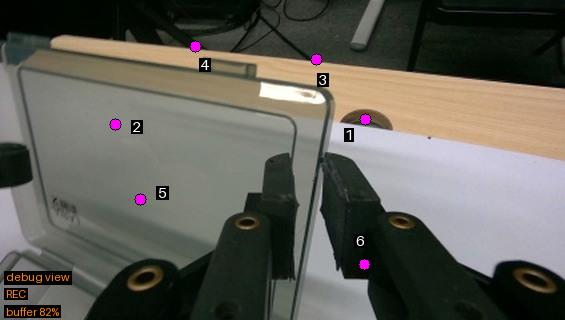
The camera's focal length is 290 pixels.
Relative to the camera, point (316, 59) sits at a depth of 50.9 inches.
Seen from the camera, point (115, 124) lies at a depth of 7.4 inches.
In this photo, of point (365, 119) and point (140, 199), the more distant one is point (365, 119).
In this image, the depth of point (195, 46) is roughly 52.5 inches.
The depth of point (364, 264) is 3.0 inches.
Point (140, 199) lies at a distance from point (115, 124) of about 2.0 inches.
